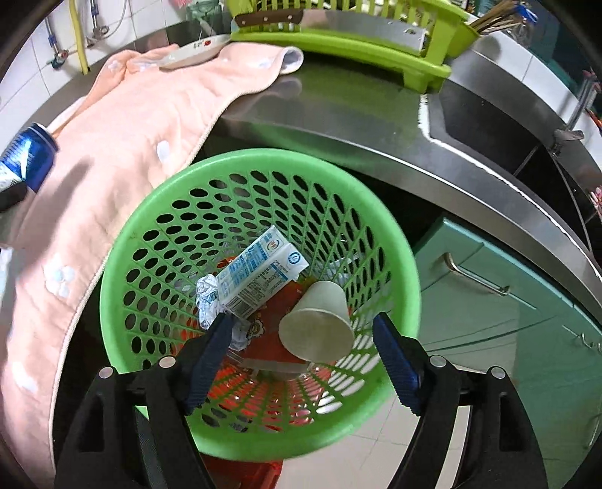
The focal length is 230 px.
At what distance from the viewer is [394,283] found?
17.3cm

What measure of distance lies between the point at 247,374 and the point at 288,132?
0.302 metres

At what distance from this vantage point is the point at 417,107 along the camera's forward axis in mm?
238

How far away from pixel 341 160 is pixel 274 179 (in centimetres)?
7.5

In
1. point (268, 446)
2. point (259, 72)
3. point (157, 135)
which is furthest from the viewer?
point (259, 72)

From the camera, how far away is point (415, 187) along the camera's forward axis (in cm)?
19.6

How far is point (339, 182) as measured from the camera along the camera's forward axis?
20.9 centimetres

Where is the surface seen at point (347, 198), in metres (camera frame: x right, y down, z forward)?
(0.044, -0.054, 0.211)

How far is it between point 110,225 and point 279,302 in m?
0.213

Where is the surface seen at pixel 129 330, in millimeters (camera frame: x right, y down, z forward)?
(-149, 66, 155)

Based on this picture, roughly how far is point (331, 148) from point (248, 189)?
0.345 feet

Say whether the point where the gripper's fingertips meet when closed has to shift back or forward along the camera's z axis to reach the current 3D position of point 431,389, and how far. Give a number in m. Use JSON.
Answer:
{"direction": "back", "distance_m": 0.069}

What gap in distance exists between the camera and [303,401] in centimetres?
18.8

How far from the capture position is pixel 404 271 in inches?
6.50

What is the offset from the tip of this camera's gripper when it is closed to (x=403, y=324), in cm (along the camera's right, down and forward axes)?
(7.2, 1.2, 1.9)

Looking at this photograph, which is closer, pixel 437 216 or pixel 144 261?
pixel 144 261

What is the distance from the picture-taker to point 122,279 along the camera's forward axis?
6.65 inches

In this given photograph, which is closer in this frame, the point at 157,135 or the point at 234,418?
the point at 234,418

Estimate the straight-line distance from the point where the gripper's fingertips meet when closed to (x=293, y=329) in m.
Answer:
0.096

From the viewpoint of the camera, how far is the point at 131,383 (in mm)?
60

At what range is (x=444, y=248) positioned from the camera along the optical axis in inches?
9.53

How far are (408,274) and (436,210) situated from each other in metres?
0.112

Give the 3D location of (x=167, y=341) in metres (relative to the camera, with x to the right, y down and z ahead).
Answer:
(-0.142, 0.091, 0.207)

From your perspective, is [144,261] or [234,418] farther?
[144,261]

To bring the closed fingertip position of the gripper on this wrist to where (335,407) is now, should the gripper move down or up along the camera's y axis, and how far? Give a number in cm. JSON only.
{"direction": "down", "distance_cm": 7.2}

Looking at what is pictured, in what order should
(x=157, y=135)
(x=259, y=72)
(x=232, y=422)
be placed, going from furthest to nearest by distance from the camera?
1. (x=259, y=72)
2. (x=157, y=135)
3. (x=232, y=422)

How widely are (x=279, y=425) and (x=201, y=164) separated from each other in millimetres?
249
